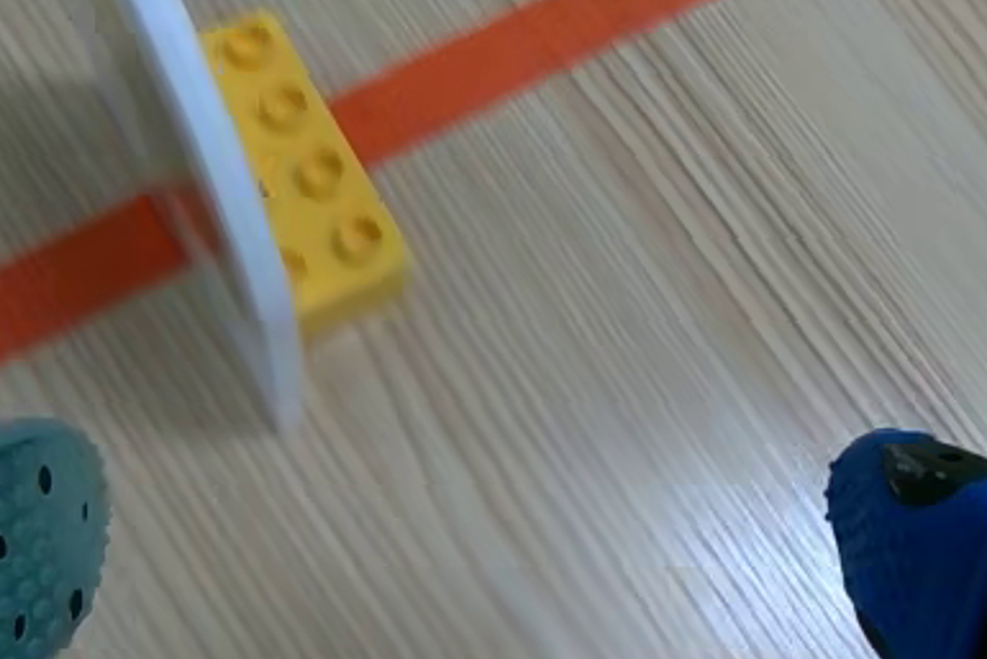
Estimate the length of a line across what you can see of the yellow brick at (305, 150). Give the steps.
Real size: about 6.5 cm
Opposite edges: (257, 14), (362, 311)
Apparent size = sqrt((362 - 257)^2 + (311 - 14)^2) = 315 px
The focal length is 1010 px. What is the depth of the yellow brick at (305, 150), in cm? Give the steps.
Distance from the camera = focal length * real size / apparent size = 1010 * 6.5 / 315 = 20.8 cm
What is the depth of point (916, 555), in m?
0.103
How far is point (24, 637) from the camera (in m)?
0.104
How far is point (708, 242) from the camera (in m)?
0.241
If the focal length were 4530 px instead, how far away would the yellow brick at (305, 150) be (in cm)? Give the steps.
Distance from the camera = focal length * real size / apparent size = 4530 * 6.5 / 315 = 93.5 cm
